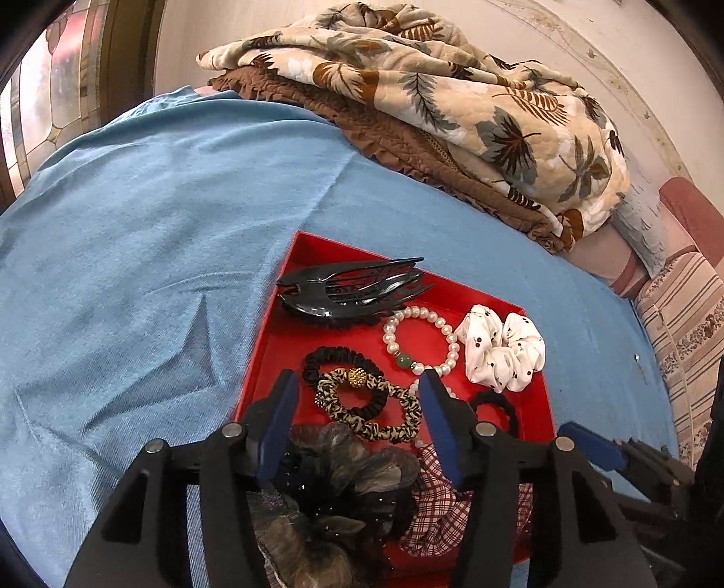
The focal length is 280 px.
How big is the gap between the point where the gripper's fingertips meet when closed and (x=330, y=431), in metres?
0.04

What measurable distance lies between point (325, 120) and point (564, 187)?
0.46 meters

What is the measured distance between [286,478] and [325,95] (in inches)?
21.60

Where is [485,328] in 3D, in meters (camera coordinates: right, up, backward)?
(0.100, -0.020, -0.206)

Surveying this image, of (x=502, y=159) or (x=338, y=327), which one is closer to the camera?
(x=338, y=327)

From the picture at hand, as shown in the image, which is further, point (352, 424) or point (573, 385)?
point (573, 385)

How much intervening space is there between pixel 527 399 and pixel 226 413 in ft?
0.80

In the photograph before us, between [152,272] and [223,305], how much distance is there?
73 millimetres

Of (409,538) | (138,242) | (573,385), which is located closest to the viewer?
(409,538)

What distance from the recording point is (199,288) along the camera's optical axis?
0.18m

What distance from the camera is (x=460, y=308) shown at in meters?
0.26

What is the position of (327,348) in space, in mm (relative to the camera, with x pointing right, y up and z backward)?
(-22, -31, -186)

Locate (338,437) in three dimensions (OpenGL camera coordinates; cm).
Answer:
(-1.1, -6.8, -13.0)

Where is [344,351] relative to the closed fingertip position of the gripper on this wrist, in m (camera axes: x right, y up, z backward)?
(-0.010, 0.002, -0.058)

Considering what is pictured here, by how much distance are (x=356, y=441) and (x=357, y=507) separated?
36 mm

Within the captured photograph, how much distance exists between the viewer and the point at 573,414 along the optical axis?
24.0 cm

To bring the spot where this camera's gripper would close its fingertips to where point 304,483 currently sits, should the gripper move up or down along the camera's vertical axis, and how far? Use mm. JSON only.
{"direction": "down", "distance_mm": 42}

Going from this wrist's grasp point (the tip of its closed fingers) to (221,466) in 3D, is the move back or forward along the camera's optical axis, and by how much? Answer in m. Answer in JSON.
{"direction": "back", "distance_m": 0.070}

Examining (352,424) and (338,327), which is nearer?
(352,424)

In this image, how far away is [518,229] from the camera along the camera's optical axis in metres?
0.49

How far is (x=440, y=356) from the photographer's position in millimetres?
222

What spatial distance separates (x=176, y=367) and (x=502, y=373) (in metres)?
0.24

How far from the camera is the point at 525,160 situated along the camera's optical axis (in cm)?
36.3

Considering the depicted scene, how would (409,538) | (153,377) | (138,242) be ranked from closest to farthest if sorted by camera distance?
(409,538) < (153,377) < (138,242)

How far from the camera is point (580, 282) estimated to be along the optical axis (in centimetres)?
46.5

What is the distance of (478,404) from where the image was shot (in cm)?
20.1

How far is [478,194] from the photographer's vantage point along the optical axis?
17.24 inches
